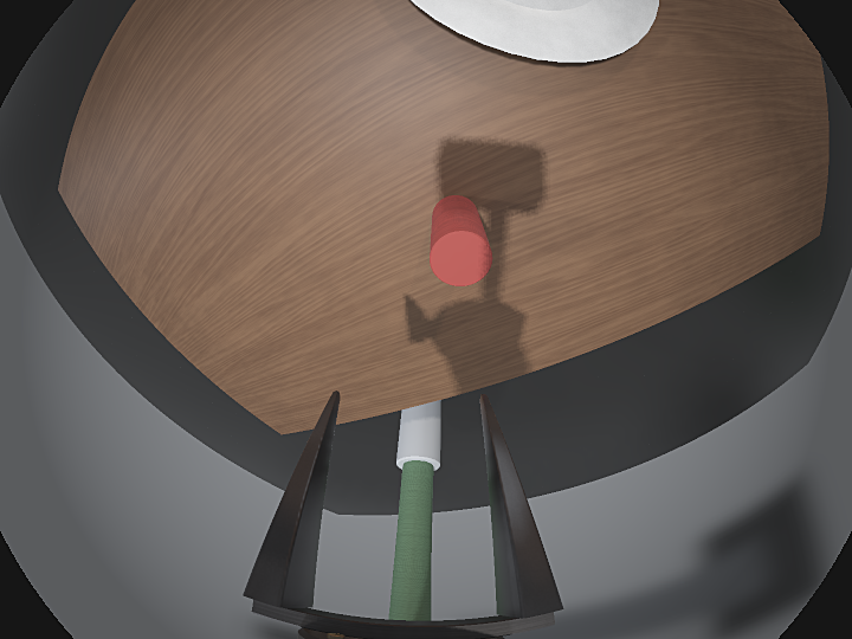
the cylinder forward distance from tips along the gripper's pointing direction - 8 cm
the cylinder left/right of gripper - right
the surface at (x=453, y=25) sideways correction - 3 cm to the right
lateral correction for the surface at (x=534, y=38) - right
the surface at (x=415, y=302) forward separation from the jaw tips along the gripper's pointing direction - 17 cm
gripper advance to level with the surface at (x=453, y=25) - 14 cm
